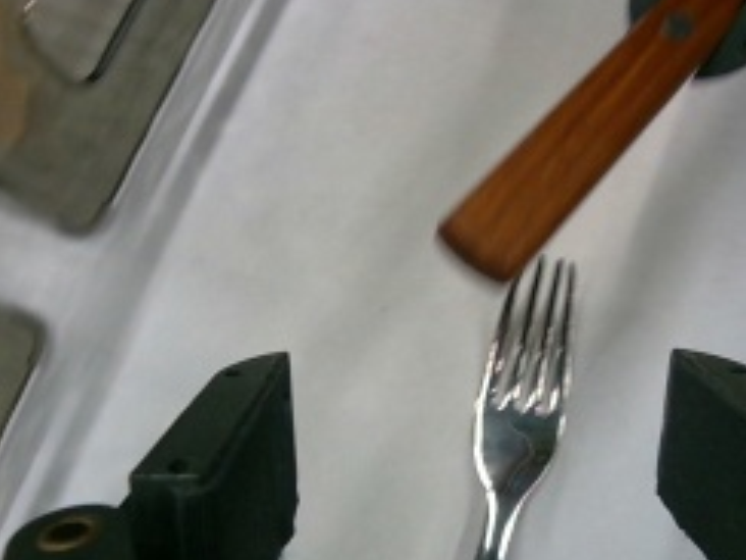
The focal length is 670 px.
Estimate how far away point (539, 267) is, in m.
0.194
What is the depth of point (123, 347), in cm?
20.2
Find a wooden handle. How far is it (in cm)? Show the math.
Pixel: (515, 206)
Endpoints: (572, 88), (629, 144)
Span in the image = √((629 − 572)² + (144 − 88)²) = 80 px
True span ≈ 1.4 cm
Depth = focal length × true span ÷ span in the image = 670 × 1.4 ÷ 80 = 11.7 cm
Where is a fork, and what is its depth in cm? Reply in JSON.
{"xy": [530, 359], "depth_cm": 18.9}
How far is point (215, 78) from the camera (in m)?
0.219
